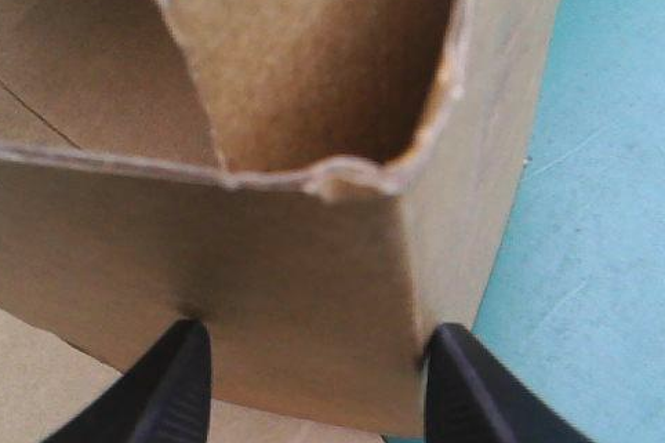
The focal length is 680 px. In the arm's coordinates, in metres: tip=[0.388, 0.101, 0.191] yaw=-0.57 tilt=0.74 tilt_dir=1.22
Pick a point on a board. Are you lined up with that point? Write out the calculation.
Board: at (284, 238)
Spot straight below the gripper: (330, 378)
Gap right in the image: about 0.004 m
Gap up in the image: about 0.010 m
Image right, in the arm's axes = (cos(yaw), sin(yaw)) = (cos(-0.57), sin(-0.57)) = (0.842, -0.540)
Image up, in the arm's axes = (-sin(yaw), cos(yaw)) = (0.540, 0.842)
Move = gap right * image right + gap up * image up = 0.004 * (0.842, -0.540) + 0.010 * (0.540, 0.842) = (0.009, 0.006) m
Goal = tip + move = (0.388, 0.101) + (0.009, 0.006) = (0.397, 0.107) m
Length of the move = sqrt(0.009^2 + 0.006^2) = 0.011 m
Lined up (within 0.02 m)? 0.011 < 0.02, so yes
